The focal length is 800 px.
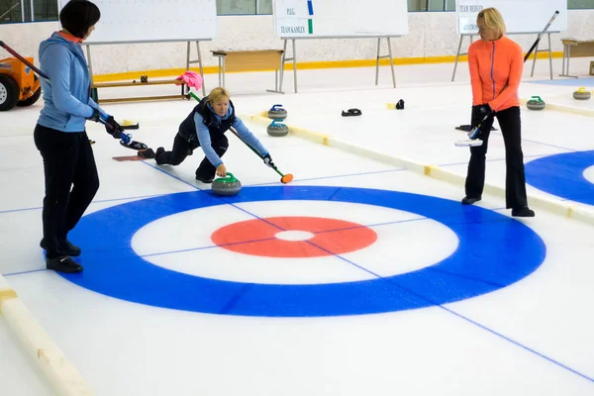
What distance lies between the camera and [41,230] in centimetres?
501

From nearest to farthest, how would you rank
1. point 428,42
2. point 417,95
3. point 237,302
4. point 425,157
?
point 237,302
point 425,157
point 417,95
point 428,42

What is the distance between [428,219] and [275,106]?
441 centimetres

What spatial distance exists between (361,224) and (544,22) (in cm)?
1139

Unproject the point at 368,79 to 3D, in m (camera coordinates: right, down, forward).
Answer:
(1.33, -2.19, 14.88)

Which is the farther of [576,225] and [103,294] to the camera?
[576,225]

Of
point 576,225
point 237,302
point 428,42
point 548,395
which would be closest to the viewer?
point 548,395

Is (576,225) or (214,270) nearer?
(214,270)

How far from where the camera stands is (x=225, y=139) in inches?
256

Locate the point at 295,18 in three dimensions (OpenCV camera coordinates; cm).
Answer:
(-2, -282, 1261)

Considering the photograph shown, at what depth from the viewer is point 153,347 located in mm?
3291

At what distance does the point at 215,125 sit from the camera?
6.12m

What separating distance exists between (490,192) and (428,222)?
38.1 inches

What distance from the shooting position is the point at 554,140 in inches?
325

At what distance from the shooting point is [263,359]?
3176mm

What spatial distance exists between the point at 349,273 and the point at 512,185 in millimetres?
1558

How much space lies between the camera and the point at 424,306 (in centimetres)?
373

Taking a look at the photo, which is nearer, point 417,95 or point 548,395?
point 548,395

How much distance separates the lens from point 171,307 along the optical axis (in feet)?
12.2

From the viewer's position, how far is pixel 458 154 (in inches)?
296

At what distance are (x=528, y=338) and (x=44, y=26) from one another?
1196 centimetres

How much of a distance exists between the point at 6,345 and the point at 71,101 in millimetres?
1188

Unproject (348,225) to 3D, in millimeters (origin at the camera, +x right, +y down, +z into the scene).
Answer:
(332, 174, 5129)
